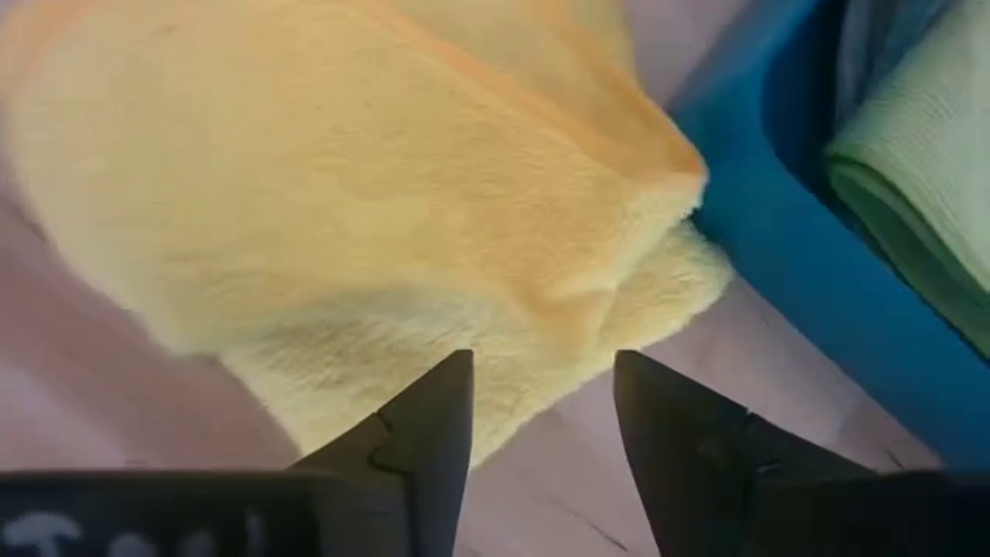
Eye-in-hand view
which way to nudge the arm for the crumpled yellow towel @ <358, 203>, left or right left
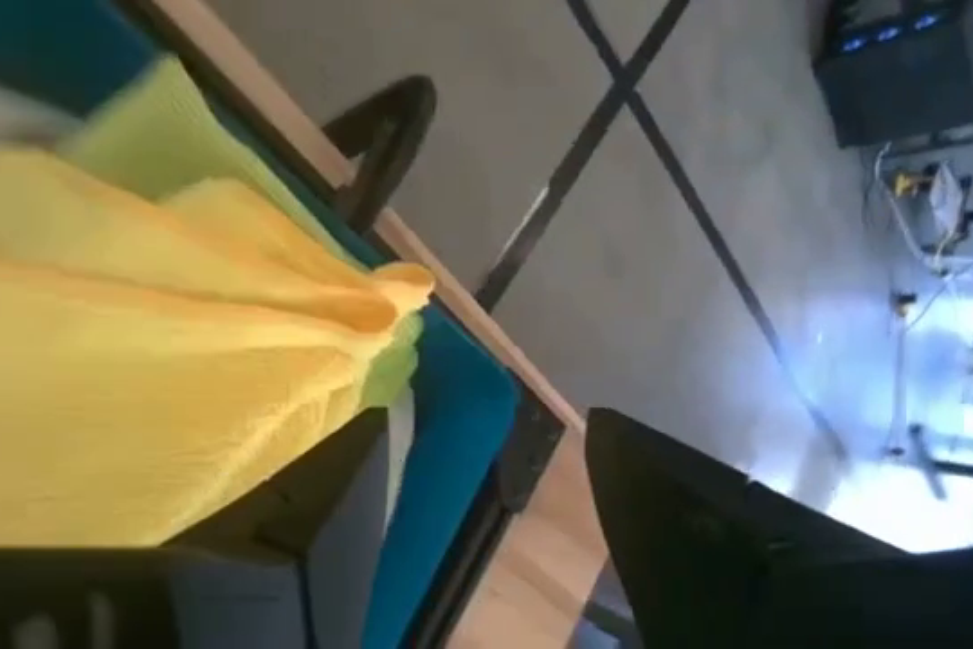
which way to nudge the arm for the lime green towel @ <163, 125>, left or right left
